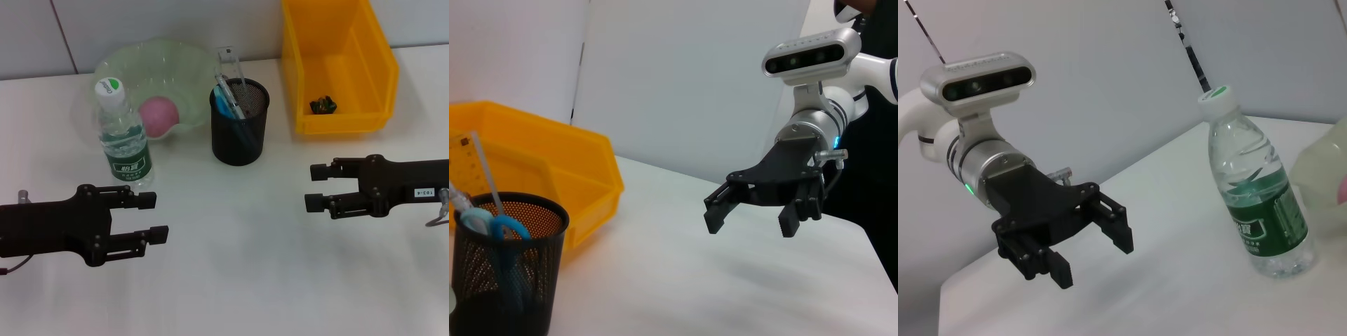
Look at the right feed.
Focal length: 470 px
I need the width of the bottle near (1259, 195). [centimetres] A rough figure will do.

6 cm

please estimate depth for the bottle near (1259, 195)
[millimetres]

400 mm

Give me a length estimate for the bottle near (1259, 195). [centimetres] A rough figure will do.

18 cm

